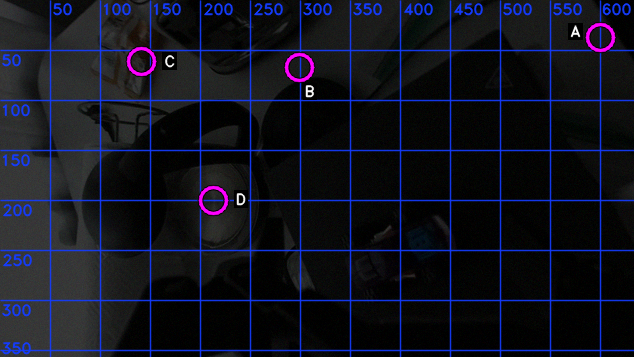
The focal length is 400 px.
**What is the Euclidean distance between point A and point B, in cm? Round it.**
Roughly 34 cm

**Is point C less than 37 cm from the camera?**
No

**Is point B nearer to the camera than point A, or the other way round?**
Point A

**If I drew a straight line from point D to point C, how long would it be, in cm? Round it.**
Roughly 26 cm

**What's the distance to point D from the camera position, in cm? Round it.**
Roughly 55 cm

